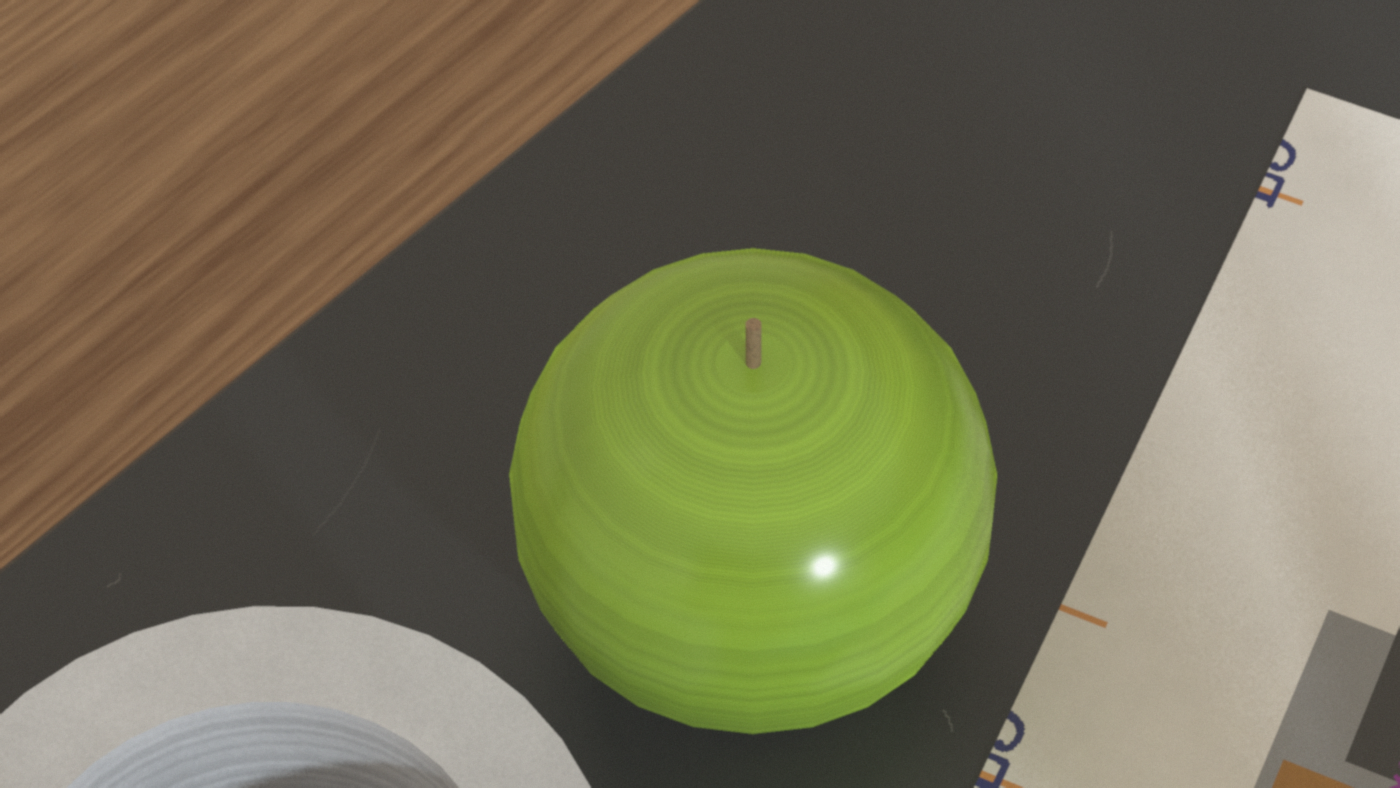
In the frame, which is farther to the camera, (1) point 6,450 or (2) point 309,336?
(1) point 6,450

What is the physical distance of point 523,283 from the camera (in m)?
0.592

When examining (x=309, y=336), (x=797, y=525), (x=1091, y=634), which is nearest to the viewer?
(x=797, y=525)

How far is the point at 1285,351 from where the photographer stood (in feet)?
1.902

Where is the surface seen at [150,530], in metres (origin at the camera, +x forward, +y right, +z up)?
(0.561, -0.099, -0.025)

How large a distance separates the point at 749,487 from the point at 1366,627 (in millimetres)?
130

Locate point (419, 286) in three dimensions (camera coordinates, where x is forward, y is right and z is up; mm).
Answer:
(591, -53, 20)

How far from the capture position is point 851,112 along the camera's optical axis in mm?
614

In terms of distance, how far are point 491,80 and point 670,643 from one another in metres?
1.346

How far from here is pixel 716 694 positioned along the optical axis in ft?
1.629

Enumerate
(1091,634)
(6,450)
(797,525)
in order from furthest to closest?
(6,450)
(1091,634)
(797,525)

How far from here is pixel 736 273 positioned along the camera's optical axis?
50.5 centimetres

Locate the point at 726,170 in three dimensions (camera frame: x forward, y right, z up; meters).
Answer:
(0.606, 0.005, 0.043)

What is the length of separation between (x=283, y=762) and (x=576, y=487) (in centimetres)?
6.6

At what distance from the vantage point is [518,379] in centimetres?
57.9

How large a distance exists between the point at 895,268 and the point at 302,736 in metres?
0.160

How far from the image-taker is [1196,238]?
59.6 cm

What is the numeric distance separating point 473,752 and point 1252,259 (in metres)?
0.196

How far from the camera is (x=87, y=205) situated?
1.764 m

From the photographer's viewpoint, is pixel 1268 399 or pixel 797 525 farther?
pixel 1268 399

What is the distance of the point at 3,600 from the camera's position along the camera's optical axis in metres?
0.553

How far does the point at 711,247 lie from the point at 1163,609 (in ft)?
0.372
